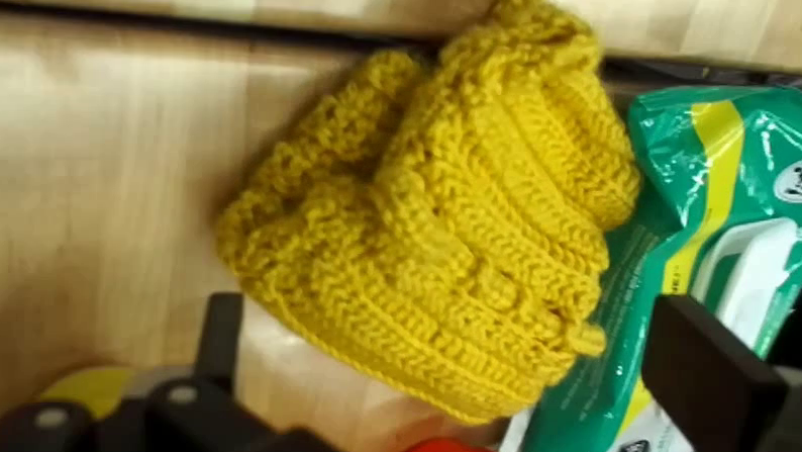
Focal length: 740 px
> For a two-finger grasp, how wide is the yellow knitted cloth? Give it in mm. Number only.
157
> What's the z-distance of the yellow knitted cloth from the camera? Give it in mm. Number only.
229
> Let me know the depth of the green wipes pack. Give it in mm. Number only.
335
